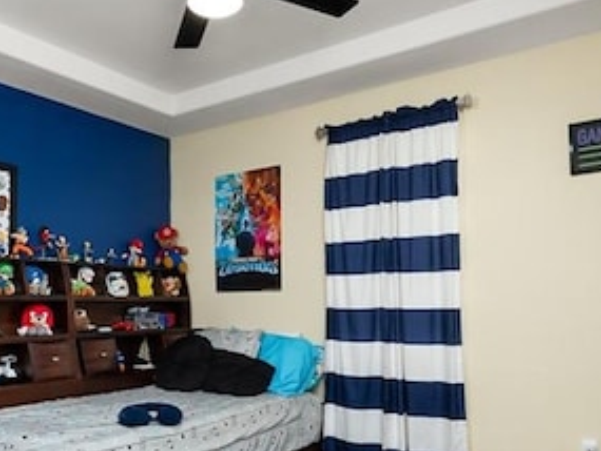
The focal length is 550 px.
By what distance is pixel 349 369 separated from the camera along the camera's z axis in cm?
349

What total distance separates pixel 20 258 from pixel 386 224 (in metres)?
2.21

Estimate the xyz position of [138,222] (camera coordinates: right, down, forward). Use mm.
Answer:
(-1270, -10, 4191)

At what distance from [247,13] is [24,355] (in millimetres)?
2300

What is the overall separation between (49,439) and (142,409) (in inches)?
19.9

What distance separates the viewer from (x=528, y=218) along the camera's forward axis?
10.5ft

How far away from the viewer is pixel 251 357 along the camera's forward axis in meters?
3.54

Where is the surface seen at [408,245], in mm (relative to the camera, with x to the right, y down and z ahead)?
(615, 146, 3427)

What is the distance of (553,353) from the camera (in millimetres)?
3040

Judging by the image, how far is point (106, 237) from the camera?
3.90m

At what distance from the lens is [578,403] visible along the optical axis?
116 inches

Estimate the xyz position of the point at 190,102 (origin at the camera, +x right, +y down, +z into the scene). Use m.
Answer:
(-0.81, -0.85, 4.05)

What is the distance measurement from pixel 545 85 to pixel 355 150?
3.49 ft

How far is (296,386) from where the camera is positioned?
3.39 meters

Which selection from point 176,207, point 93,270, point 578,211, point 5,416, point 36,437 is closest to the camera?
point 36,437

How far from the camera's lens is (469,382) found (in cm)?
321

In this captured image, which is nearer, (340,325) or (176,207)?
(340,325)

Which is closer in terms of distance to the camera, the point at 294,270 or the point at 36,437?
the point at 36,437

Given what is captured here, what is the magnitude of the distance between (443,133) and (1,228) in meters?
2.67

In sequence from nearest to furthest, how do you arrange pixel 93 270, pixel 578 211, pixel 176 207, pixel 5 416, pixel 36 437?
pixel 36 437
pixel 5 416
pixel 578 211
pixel 93 270
pixel 176 207

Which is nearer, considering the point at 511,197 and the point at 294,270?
the point at 511,197

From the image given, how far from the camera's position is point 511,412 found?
10.1 ft

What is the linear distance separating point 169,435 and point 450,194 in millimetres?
2069
